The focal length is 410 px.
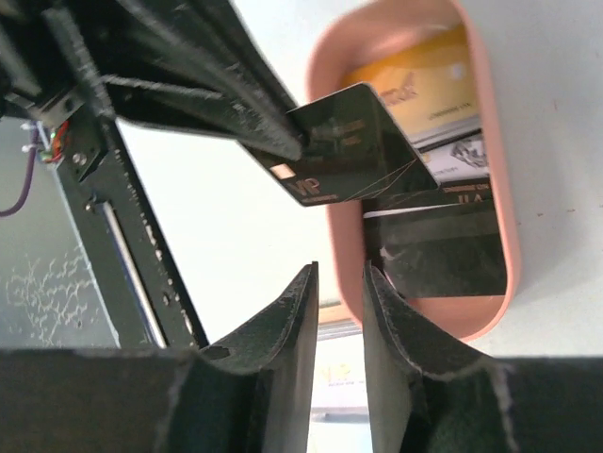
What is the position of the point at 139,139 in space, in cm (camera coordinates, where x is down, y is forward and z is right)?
(-8.9, 43.1, -16.3)

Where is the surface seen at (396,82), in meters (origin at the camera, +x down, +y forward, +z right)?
(-0.087, 0.241, 0.058)

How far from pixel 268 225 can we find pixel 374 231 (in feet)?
0.34

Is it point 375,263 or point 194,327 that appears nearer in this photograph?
point 375,263

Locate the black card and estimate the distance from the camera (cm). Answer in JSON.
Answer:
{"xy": [346, 147], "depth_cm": 16.0}

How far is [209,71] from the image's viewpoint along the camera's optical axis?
5.67 inches

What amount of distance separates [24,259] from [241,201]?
1.406 feet

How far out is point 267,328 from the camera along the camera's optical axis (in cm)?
8.8

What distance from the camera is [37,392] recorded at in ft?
0.11

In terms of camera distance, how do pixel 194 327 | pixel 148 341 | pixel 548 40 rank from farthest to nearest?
pixel 148 341 > pixel 194 327 > pixel 548 40

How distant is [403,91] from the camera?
0.24 metres

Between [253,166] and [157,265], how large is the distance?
162mm

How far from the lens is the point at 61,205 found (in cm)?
53.1

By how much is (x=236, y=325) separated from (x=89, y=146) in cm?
26.8

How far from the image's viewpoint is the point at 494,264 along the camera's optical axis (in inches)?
8.44

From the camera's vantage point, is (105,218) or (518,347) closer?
(518,347)

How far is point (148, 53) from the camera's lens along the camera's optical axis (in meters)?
0.15

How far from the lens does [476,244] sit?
219mm
